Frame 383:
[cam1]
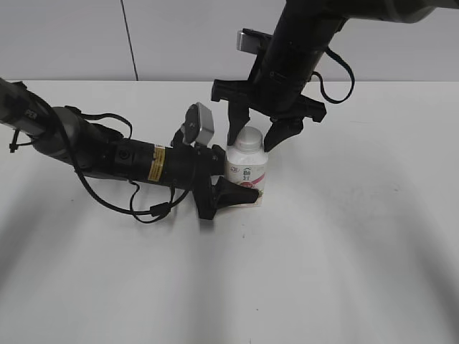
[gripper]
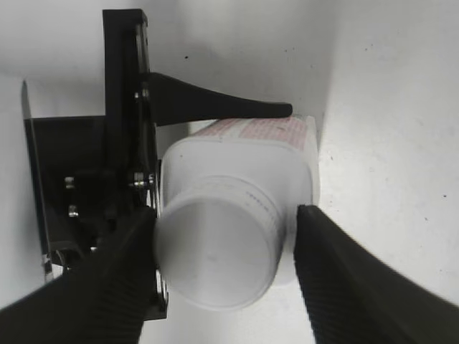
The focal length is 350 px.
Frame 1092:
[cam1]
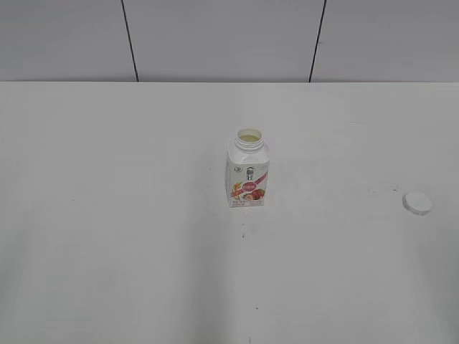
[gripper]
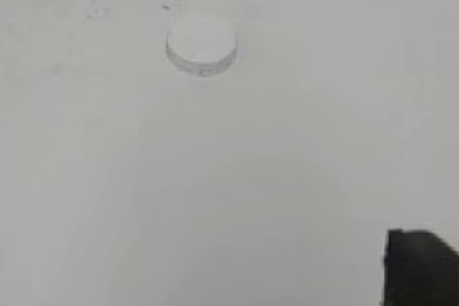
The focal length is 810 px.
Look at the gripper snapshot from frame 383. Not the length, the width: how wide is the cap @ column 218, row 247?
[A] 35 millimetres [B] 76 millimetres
A
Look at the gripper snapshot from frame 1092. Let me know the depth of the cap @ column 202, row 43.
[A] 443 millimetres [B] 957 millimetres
A
